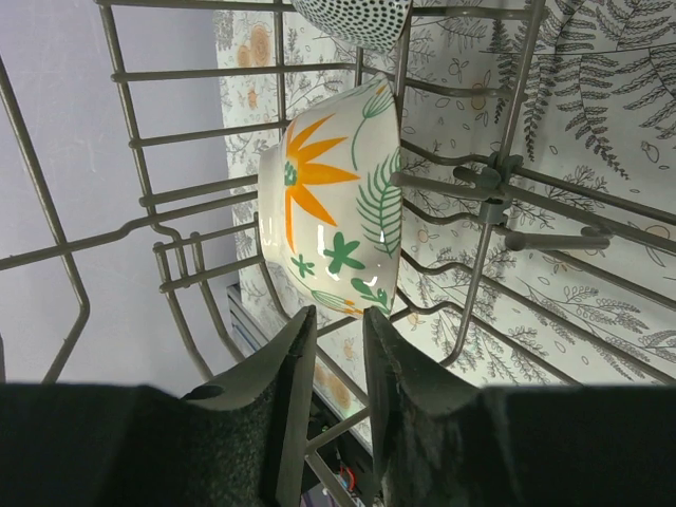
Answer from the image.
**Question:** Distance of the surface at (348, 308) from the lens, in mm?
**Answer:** 179 mm

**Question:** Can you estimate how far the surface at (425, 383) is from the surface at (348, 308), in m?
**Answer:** 0.10 m

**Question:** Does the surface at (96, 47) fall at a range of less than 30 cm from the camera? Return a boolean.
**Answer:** False

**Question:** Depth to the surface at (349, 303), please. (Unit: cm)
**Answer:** 18 cm

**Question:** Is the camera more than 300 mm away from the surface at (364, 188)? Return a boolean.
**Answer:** False

